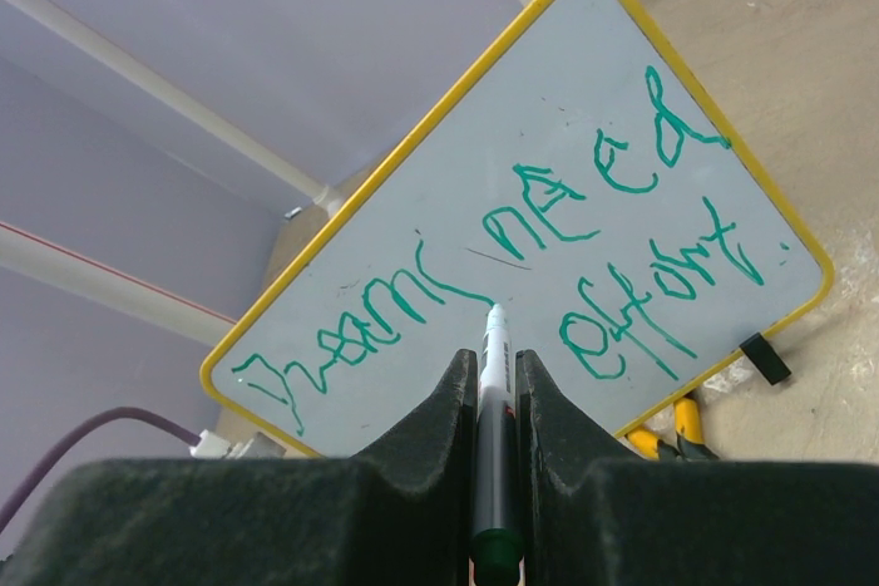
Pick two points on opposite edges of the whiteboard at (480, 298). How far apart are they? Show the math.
True span ≈ 29.3 cm
Edge pixels: (291, 442), (722, 116)
Span in the image = √((722 − 291)² + (442 − 116)²) = 540 px
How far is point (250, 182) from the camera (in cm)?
94.7
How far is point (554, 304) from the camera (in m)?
0.283
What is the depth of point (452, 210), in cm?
25.4
